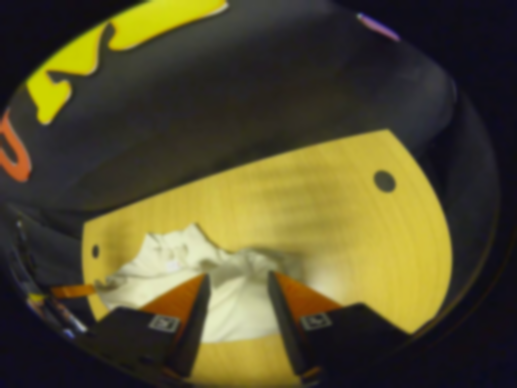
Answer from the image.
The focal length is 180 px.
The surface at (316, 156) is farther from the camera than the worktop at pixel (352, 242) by four inches.
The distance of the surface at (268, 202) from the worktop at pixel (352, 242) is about eight inches.
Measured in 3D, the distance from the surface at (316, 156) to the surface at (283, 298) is fourteen inches.
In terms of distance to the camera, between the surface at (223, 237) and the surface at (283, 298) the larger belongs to the surface at (223, 237).
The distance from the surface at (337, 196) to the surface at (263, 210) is six inches.
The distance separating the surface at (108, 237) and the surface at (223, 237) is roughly seventeen inches.
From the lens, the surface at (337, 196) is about thirteen inches away.
